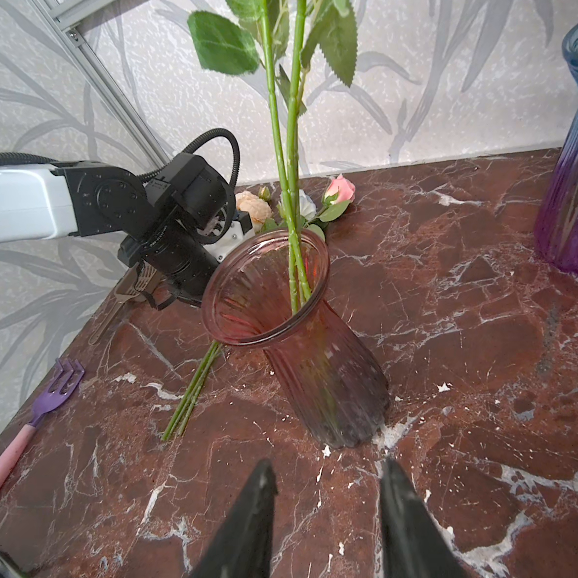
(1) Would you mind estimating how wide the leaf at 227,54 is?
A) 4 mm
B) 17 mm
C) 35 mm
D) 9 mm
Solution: C) 35 mm
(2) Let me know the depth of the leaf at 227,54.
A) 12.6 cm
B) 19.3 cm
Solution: B) 19.3 cm
